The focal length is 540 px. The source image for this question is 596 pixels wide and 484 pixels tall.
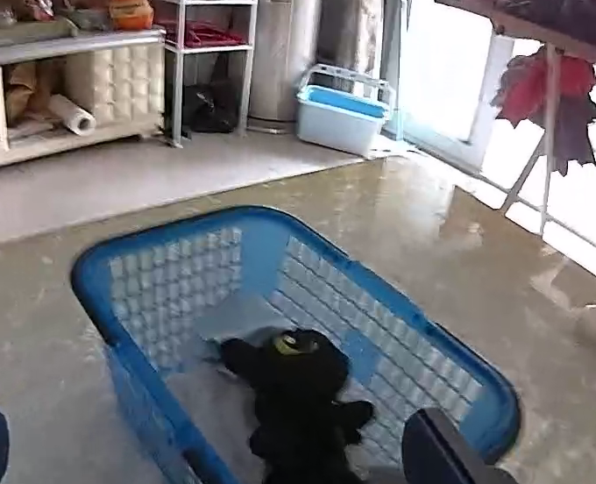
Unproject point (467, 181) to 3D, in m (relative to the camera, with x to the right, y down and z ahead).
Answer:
(0.666, -0.232, 2.010)

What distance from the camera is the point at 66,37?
144.6cm

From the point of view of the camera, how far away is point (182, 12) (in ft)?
5.205

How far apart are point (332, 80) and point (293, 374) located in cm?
196.0

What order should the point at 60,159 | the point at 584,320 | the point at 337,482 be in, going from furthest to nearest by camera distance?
the point at 60,159 → the point at 584,320 → the point at 337,482

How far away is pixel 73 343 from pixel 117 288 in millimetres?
130

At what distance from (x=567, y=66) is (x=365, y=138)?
3.656 feet

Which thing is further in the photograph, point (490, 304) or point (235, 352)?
point (490, 304)

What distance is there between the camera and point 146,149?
179.0 cm

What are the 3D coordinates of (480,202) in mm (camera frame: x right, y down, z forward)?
(295, -64, 825)

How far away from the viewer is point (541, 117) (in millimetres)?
990

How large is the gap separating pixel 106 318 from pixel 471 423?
0.215 m

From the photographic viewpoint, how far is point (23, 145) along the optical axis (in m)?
1.507

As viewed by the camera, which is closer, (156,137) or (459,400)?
(459,400)

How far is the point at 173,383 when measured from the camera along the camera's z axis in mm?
389

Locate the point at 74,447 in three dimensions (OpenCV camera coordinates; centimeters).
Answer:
(-15.9, 15.1, 34.4)

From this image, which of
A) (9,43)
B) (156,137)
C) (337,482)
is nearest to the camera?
(337,482)

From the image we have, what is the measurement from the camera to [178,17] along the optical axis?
1.614 m

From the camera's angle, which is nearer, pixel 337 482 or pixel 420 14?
pixel 337 482

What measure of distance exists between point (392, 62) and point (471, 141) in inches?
18.06

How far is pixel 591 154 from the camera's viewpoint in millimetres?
963

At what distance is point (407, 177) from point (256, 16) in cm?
131.3

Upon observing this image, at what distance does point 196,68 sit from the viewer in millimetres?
1996
